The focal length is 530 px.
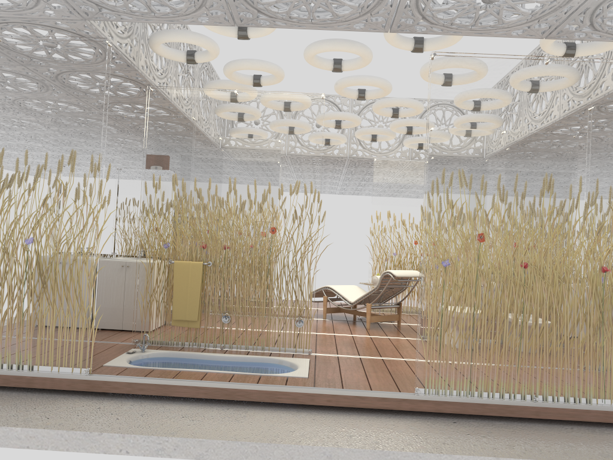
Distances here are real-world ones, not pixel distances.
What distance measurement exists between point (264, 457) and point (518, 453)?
5.30 feet

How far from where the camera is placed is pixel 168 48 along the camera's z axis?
5.62 meters

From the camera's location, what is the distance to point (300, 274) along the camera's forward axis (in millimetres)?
5278

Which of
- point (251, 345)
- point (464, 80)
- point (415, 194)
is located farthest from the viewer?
point (415, 194)

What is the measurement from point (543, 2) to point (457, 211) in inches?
60.1

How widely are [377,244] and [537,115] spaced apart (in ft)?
16.9

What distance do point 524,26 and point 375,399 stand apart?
3.00 m

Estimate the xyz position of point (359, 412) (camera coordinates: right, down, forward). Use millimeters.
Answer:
(402, 1388, 4030)

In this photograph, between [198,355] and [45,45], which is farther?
[198,355]

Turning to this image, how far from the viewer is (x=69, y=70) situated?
162 inches

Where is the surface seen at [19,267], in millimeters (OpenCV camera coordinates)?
(-2208, 288, 4084)

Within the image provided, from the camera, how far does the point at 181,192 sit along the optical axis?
210 inches

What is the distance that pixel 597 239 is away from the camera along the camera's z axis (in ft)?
13.0

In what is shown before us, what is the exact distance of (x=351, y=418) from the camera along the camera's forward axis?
3878 mm

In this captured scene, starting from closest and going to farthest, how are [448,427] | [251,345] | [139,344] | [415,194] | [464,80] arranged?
[448,427] → [464,80] → [139,344] → [251,345] → [415,194]

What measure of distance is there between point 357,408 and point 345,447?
0.81 metres

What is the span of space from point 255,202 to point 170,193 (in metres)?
0.86

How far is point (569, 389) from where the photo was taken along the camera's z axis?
3.95m

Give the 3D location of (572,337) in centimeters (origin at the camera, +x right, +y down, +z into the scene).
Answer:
(199, 80, 396)

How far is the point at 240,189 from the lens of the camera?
17.4ft

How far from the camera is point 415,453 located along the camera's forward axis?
3303 mm

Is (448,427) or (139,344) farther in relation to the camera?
(139,344)

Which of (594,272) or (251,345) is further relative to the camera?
(251,345)
